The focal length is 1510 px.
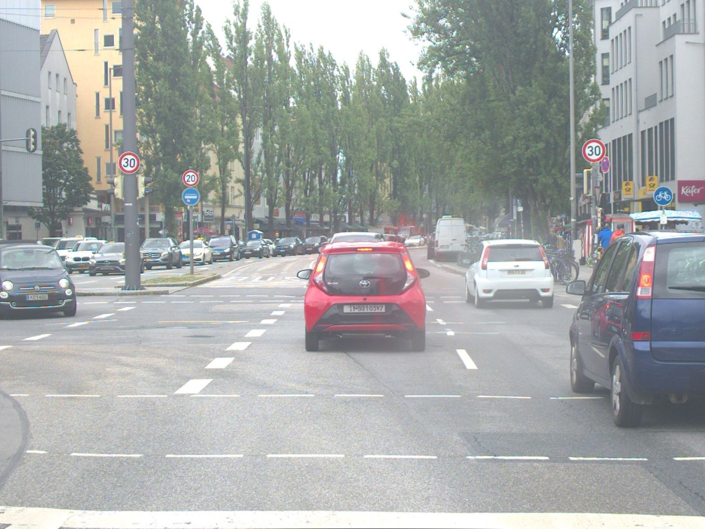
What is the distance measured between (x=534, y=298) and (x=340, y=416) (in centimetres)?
1898

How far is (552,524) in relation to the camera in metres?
8.15

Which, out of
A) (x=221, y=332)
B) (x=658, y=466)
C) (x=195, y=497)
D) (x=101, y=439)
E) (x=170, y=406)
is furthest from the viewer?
(x=221, y=332)

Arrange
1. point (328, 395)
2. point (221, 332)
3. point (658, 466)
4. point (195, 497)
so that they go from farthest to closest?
point (221, 332) → point (328, 395) → point (658, 466) → point (195, 497)

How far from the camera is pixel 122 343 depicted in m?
22.3

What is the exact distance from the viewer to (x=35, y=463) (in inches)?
397

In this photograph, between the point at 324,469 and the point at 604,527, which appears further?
the point at 324,469

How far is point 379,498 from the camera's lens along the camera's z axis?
889 cm

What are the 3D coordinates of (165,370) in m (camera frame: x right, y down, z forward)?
(-2.15, 1.22, 17.43)

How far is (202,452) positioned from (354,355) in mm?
8909

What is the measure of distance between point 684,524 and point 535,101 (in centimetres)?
7101

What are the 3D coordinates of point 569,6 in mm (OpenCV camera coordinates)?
(11288, -13308, 78377)

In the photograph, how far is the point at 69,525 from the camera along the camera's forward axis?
796 cm

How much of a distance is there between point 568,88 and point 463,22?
681cm

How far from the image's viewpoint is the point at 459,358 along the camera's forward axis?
754 inches

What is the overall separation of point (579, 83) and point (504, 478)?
71.8 m

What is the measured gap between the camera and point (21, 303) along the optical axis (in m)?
30.0

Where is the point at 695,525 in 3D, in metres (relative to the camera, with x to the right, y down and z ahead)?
(1.86, 1.40, 8.16)

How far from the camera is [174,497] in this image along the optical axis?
8.94m

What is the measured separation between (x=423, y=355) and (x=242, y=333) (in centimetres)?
534

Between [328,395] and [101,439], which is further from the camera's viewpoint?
[328,395]

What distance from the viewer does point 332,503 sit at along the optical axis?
8787 millimetres

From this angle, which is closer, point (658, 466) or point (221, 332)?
point (658, 466)
